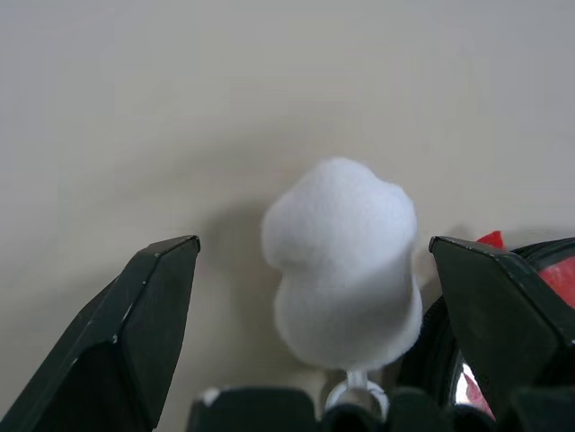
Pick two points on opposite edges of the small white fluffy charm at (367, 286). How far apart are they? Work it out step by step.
Actual span ≈ 3.9 cm
Edge pixels: (276, 293), (417, 283)
Span in the image = √((417 - 276)² + (293 - 283)²) = 141 px
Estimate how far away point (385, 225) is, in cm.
9.0
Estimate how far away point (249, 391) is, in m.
0.05
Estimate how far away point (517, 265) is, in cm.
7.2
